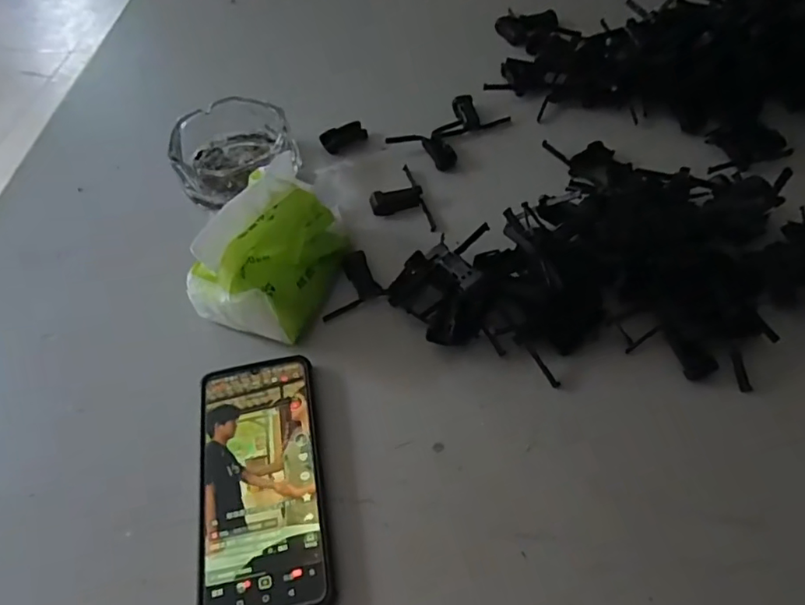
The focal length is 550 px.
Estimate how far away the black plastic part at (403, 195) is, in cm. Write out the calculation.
Edges: (371, 194), (435, 230)
Real span ~ 6.8 cm
Span in pixels = sqrt((435 - 371)**2 + (230 - 194)**2) = 73 px
Depth = focal length * real span / span in pixels = 550 * 6.8 / 73 = 51.2 cm
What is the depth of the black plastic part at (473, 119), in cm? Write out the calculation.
Edges: (440, 133), (511, 118)
Real span ~ 7.6 cm
Span in pixels = sqrt((511 - 440)**2 + (133 - 118)**2) = 73 px
Depth = focal length * real span / span in pixels = 550 * 7.6 / 73 = 57.3 cm
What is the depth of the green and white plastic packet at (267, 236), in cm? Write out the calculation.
Edges: (307, 183), (210, 321)
Real span ~ 13.0 cm
Span in pixels = sqrt((307 - 210)**2 + (321 - 183)**2) = 169 px
Depth = focal length * real span / span in pixels = 550 * 13.0 / 169 = 42.3 cm
